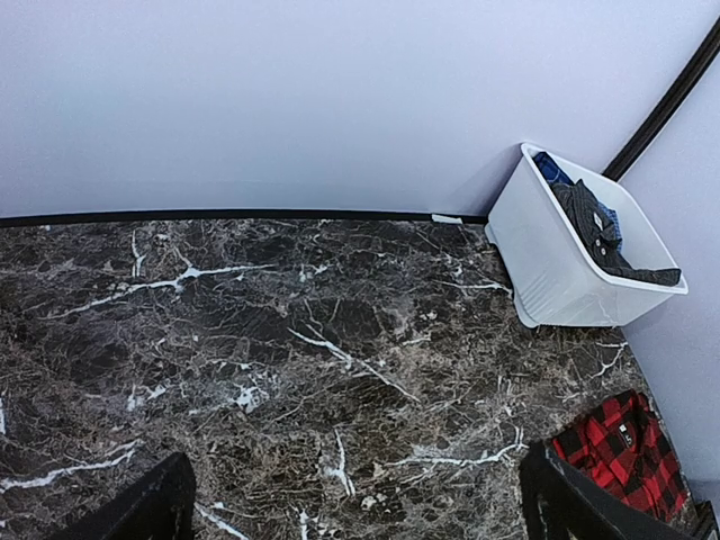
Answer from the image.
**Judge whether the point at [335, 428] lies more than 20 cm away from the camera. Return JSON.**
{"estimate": true}

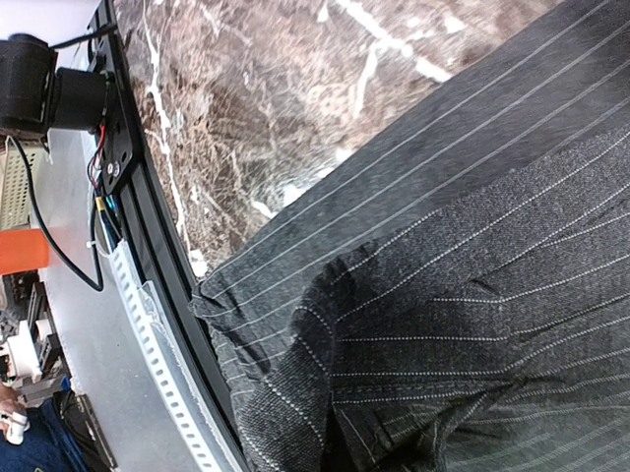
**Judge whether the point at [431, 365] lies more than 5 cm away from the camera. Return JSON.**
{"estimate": true}

